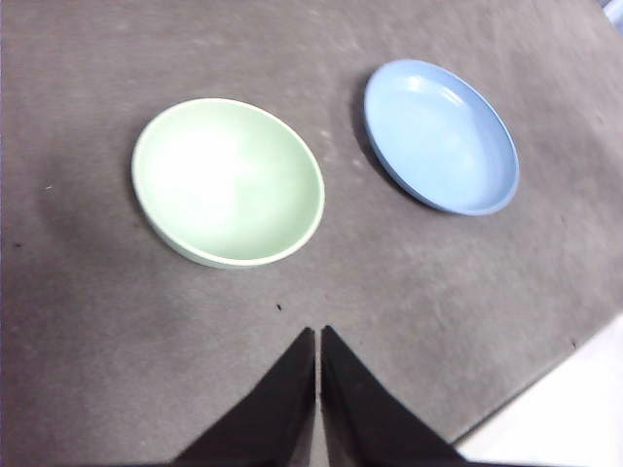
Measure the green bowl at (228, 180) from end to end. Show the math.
True span: about 13.4 cm
Edge pixels: (187, 101), (268, 262)
Span in pixels = sqrt((268 - 187)^2 + (262 - 101)^2) = 180 px
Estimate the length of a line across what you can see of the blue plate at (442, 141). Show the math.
True span: about 20.1 cm
Edge pixels: (374, 73), (505, 205)
Span in pixels = sqrt((505 - 374)^2 + (205 - 73)^2) = 186 px
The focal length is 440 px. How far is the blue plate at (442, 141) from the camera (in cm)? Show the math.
Distance from the camera = focal length * true span / span in pixels = 440 * 20.1 / 186 = 47.5 cm
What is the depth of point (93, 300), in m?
0.296
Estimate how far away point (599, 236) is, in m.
0.563
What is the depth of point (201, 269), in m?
0.337
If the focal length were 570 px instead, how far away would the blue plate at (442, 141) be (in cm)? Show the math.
Distance from the camera = focal length * true span / span in pixels = 570 * 20.1 / 186 = 61.6 cm
